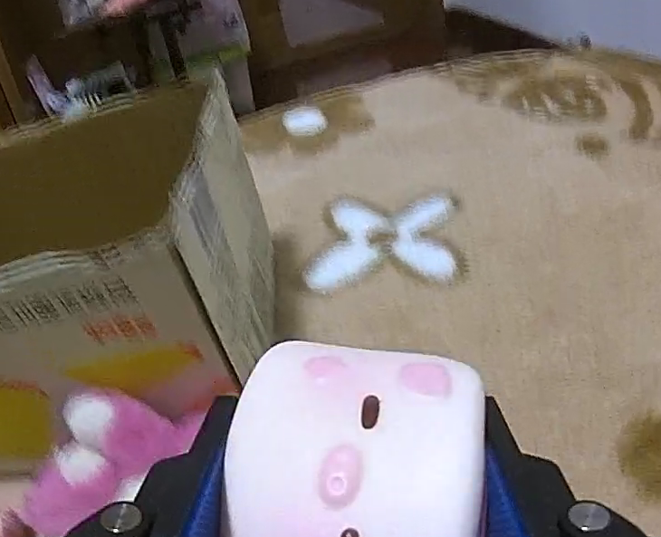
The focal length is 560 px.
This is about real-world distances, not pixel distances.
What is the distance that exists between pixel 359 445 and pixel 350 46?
215.9 cm

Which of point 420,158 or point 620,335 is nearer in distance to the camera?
point 620,335

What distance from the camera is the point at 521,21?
170.4cm

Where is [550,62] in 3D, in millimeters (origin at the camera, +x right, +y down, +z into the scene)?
(205, -193, 471)

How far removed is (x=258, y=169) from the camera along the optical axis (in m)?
0.406

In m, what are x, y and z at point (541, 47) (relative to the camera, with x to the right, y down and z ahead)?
(0.686, -0.726, 1.637)

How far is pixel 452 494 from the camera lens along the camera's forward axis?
0.085 meters

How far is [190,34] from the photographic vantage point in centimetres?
142.0

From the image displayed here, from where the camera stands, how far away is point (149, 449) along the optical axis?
176mm

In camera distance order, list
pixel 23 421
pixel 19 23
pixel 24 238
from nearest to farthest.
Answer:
pixel 23 421 → pixel 24 238 → pixel 19 23

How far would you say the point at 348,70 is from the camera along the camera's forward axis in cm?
192.6

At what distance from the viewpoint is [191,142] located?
28.3cm

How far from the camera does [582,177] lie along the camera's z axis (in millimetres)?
312

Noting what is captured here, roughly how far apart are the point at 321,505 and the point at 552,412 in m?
0.143

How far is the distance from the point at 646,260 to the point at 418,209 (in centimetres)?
13.2

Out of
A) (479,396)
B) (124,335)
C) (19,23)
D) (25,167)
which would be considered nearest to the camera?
(479,396)

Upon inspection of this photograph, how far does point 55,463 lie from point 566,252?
249 mm

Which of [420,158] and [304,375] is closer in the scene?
[304,375]

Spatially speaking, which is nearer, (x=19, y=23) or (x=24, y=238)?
(x=24, y=238)

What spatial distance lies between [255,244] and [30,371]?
4.95 inches

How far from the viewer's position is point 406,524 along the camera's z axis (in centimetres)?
8.3

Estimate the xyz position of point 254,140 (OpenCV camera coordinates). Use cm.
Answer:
(-6.2, -10.4, 44.4)

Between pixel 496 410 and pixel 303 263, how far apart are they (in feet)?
0.702
